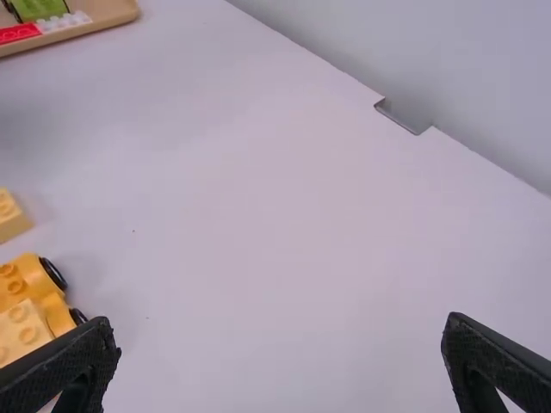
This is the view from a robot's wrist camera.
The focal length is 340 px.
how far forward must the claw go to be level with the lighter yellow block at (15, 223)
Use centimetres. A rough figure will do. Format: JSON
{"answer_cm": 16}
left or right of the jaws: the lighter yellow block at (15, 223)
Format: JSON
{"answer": "left"}
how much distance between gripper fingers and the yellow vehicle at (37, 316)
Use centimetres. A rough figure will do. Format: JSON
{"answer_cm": 17}
